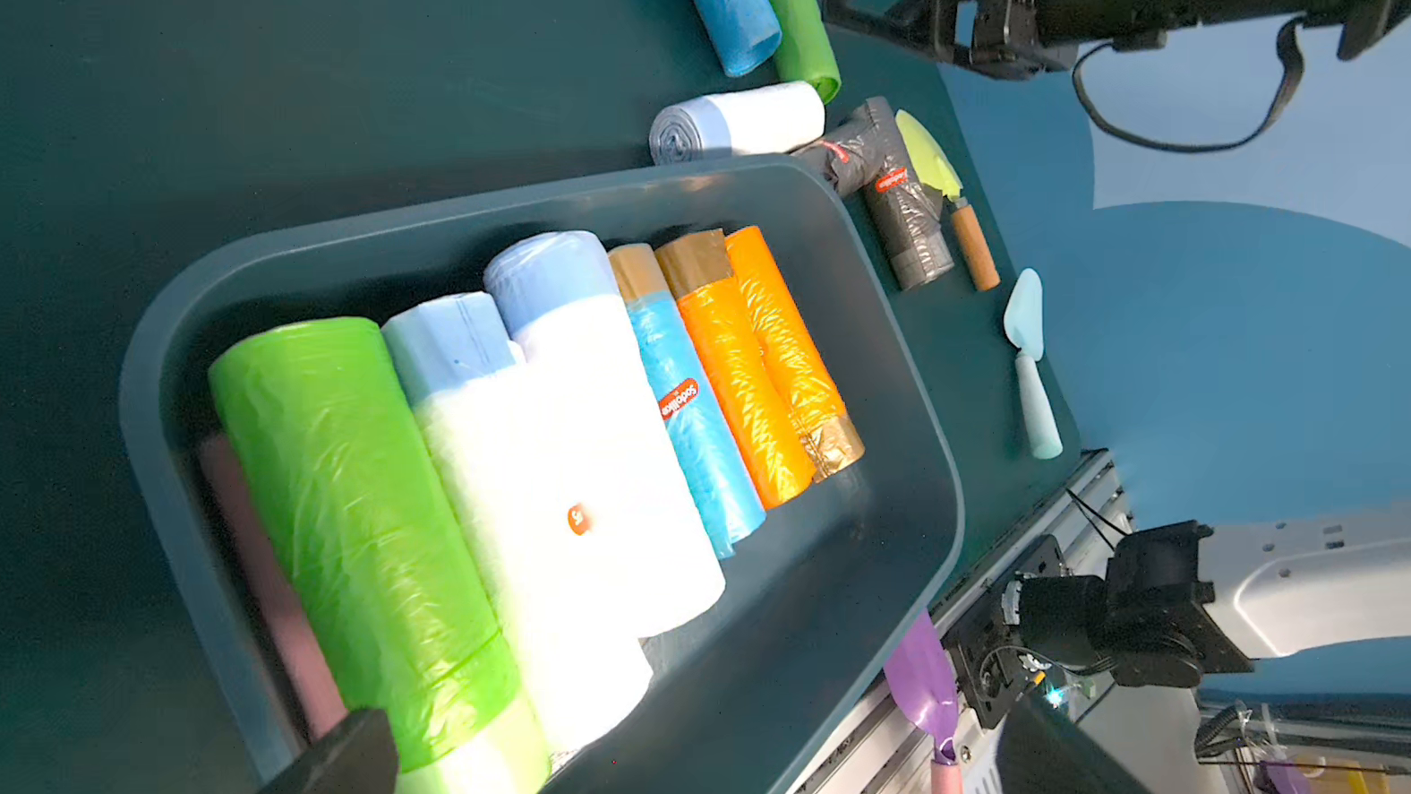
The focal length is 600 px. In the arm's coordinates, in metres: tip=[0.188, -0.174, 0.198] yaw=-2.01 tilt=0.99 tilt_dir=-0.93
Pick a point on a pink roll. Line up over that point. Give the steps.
Pink roll: pixel (300, 666)
Spot straight below the gripper: (479, 669)
Error right in the image: about -0.041 m
Error up in the image: about 0.001 m
Image right, in the arm's axes = (cos(yaw), sin(yaw)) = (cos(-2.01), sin(-2.01)) = (-0.425, -0.905)
Image up, in the arm's axes = (-sin(yaw), cos(yaw)) = (0.905, -0.425)
Move = error right * image right + error up * image up = -0.041 * (-0.425, -0.905) + 0.001 * (0.905, -0.425) = (0.018, 0.037) m
Goal = tip + move = (0.188, -0.174) + (0.018, 0.037) = (0.206, -0.137) m
Distance to move = sqrt(0.018^2 + 0.037^2) = 0.041 m
Lined up already (within 0.02 m)? 0.041 >= 0.02, so no
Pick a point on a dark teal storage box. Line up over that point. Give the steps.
Dark teal storage box: pixel (765, 669)
Spot straight below the gripper: (479, 669)
Error right in the image: about 0.165 m
Error up in the image: about -0.010 m
Image right, in the arm's axes = (cos(yaw), sin(yaw)) = (cos(-2.01), sin(-2.01)) = (-0.425, -0.905)
Image up, in the arm's axes = (-sin(yaw), cos(yaw)) = (0.905, -0.425)
Move = error right * image right + error up * image up = 0.165 * (-0.425, -0.905) + (-0.010) * (0.905, -0.425) = (-0.079, -0.145) m
Goal = tip + move = (0.188, -0.174) + (-0.079, -0.145) = (0.109, -0.319) m
Distance to move = sqrt((-0.079)^2 + (-0.145)^2) = 0.165 m
Lined up already (within 0.02 m)? 0.165 >= 0.02, so no
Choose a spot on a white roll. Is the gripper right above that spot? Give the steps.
White roll: pixel (759, 120)
Spot straight below the gripper: (479, 669)
Error right in the image: about 0.156 m
Error up in the image: about 0.293 m
Image right, in the arm's axes = (cos(yaw), sin(yaw)) = (cos(-2.01), sin(-2.01)) = (-0.425, -0.905)
Image up, in the arm's axes = (-sin(yaw), cos(yaw)) = (0.905, -0.425)
Move = error right * image right + error up * image up = 0.156 * (-0.425, -0.905) + 0.293 * (0.905, -0.425) = (0.199, -0.266) m
Goal = tip + move = (0.188, -0.174) + (0.199, -0.266) = (0.387, -0.440) m
Distance to move = sqrt(0.199^2 + (-0.266)^2) = 0.332 m
Lined up (within 0.02 m)? 0.332 >= 0.02, so no
